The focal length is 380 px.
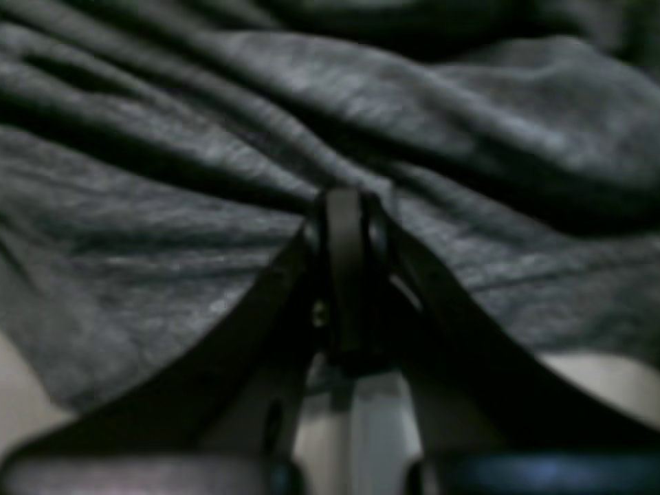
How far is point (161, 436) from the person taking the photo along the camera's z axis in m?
0.047

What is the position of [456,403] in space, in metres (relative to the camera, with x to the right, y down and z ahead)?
(0.021, 0.025, 0.060)

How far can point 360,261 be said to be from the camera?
0.095 meters

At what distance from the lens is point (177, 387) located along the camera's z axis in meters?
0.055

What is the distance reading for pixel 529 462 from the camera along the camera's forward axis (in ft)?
0.117

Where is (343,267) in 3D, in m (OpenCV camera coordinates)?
(0.004, 0.005, 0.095)

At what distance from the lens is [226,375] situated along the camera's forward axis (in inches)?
2.26

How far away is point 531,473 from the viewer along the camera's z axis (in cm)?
3.5

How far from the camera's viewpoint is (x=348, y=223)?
96 millimetres

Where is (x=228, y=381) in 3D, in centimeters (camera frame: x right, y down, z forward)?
(-1.5, 2.0, 5.6)

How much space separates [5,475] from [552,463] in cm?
5.5

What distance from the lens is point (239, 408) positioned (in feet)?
0.181

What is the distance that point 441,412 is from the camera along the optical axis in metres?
0.067
